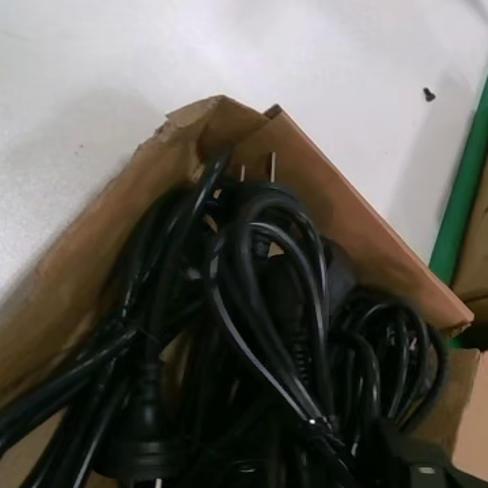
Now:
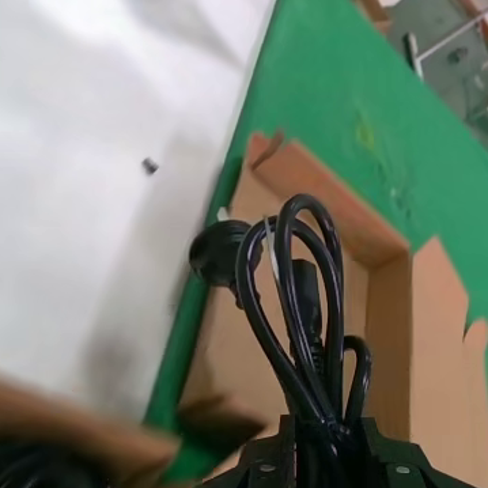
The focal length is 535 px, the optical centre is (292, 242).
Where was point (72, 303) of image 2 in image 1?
[375, 191]
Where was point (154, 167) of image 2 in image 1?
[431, 96]
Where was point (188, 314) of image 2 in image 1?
[452, 226]
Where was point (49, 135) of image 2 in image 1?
[364, 50]
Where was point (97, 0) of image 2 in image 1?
out of view
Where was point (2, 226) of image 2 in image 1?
[334, 114]
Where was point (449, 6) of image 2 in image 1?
out of view
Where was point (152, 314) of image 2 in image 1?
[426, 219]
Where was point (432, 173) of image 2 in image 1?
out of view
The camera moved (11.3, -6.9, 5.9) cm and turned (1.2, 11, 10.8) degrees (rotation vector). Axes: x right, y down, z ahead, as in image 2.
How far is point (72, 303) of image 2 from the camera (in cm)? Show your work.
Same point in image 1: (375, 191)
Lens distortion: small
Corrected for the turn = (375, 191) rotated by (-1.2, -11, -10.8) degrees = (262, 198)
Parallax in x = 262 − 72 = 190 px
Pixels from centre = 262 − 292 = -30 px
Depth = (focal length × move right − pixels from centre × move ahead) / parallax = (535 × 11.3 − (-30) × 5.9) / 190 = (6045.5 − (-177)) / 190 = 6222.5 / 190 = 32.8 cm
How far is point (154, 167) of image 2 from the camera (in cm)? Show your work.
Same point in image 1: (431, 96)
Lens distortion: small
Corrected for the turn = (431, 96) rotated by (-1.2, -11, -10.8) degrees = (298, 98)
Parallax in x = 298 − 154 = 144 px
Pixels from centre = 298 − 292 = 6 px
Depth = (focal length × move right − pixels from centre × move ahead) / parallax = (535 × 11.3 − 6 × 5.9) / 144 = (6045.5 − 35.4) / 144 = 6010.1 / 144 = 41.7 cm
